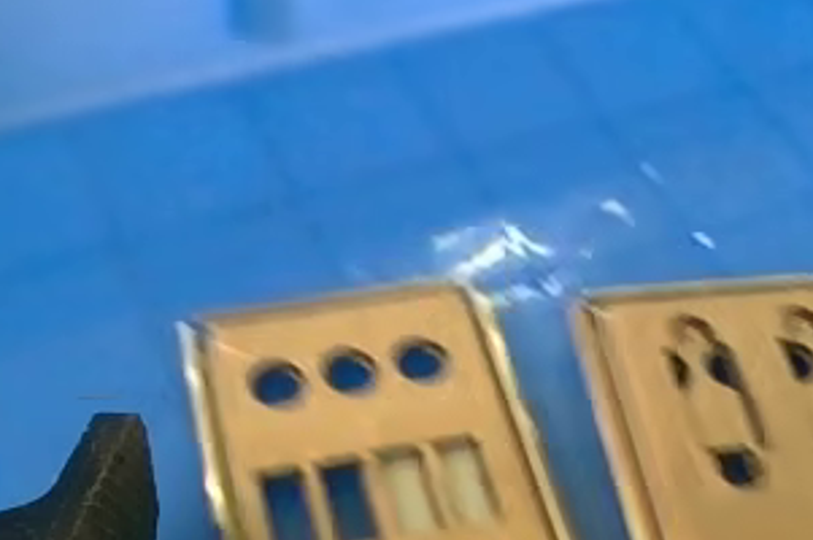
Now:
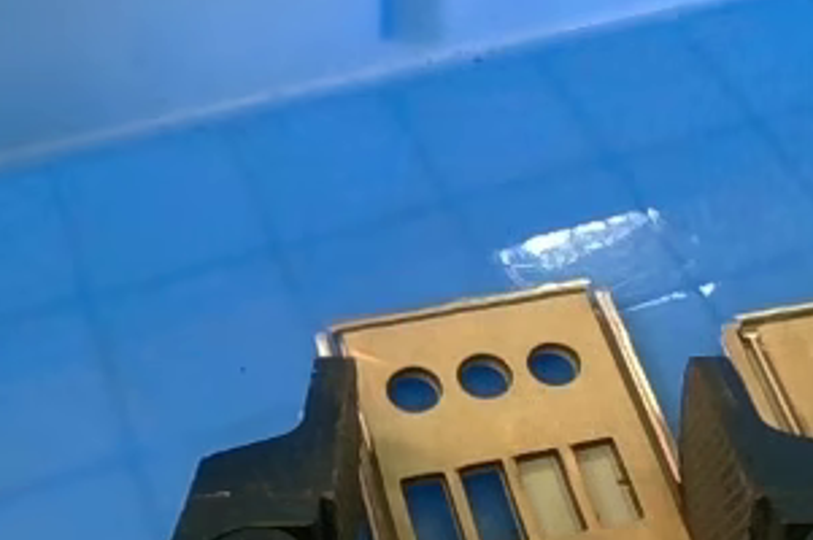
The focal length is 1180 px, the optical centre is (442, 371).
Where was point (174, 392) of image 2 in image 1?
[1, 395]
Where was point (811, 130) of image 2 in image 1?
[658, 131]
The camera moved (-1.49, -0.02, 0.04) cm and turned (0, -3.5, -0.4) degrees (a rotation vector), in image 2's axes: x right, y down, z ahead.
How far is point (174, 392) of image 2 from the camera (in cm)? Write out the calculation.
Match in image 1: (1, 395)
Lens distortion: small
Corrected for the turn = (1, 395) rotated by (0, 3.5, 0.4) degrees = (81, 392)
Disparity in x = 81 − 174 = -93 px
Pixels from centre = 81 − 442 = -361 px
Depth = (focal length × move right − pixels from centre × move ahead) ÷ disparity = (1180 × (-1.49) − (-361) × 0.04) ÷ (-93) = (-1758.2 − (-14.44)) ÷ (-93) = -1743.76 ÷ (-93) = 18.8 cm
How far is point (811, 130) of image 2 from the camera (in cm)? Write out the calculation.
Match in image 1: (658, 131)
Lens distortion: small
Corrected for the turn = (658, 131) rotated by (0, 3.5, 0.4) degrees = (735, 130)
Disparity in x = 735 − 811 = -76 px
Pixels from centre = 735 − 442 = 293 px
Depth = (focal length × move right − pixels from centre × move ahead) ÷ disparity = (1180 × (-1.49) − 293 × 0.04) ÷ (-76) = (-1758.2 − 11.72) ÷ (-76) = -1769.92 ÷ (-76) = 23.3 cm
